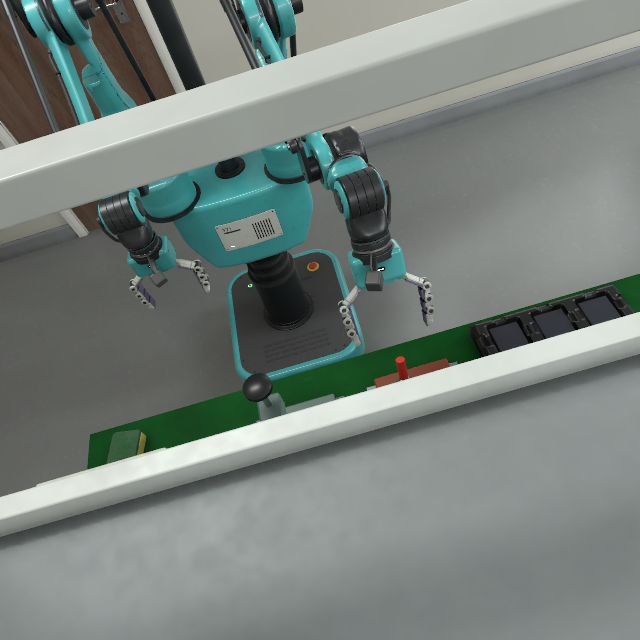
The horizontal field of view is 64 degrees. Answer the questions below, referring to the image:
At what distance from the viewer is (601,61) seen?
8.755ft

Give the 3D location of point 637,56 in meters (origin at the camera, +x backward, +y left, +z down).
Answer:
(-2.689, -1.681, -1.395)

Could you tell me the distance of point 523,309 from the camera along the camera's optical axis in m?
1.126

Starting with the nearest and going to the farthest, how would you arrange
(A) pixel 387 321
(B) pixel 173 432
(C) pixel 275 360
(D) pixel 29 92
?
(B) pixel 173 432
(C) pixel 275 360
(A) pixel 387 321
(D) pixel 29 92

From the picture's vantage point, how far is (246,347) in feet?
6.123

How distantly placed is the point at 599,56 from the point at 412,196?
1.281 metres

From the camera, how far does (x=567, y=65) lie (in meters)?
2.662

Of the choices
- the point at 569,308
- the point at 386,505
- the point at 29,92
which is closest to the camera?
the point at 386,505

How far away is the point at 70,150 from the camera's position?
0.281 metres

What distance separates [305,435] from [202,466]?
0.127 meters

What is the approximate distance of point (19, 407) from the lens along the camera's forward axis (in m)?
2.233

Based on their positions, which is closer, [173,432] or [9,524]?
[9,524]

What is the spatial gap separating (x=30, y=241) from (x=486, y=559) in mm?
2982

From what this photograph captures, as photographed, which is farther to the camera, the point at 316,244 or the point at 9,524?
the point at 316,244

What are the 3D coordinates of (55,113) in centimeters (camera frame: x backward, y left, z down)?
(-232.4, 121.0, -94.5)

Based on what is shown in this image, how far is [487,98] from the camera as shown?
2701mm

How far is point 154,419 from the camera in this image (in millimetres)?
1158

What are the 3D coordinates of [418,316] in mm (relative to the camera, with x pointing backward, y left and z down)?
(-2079, -403, -14)

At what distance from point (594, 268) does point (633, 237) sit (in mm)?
233

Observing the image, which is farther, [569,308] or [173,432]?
[173,432]

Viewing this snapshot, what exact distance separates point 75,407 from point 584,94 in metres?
2.939

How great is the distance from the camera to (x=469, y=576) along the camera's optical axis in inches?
19.72

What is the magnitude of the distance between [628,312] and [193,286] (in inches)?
74.26
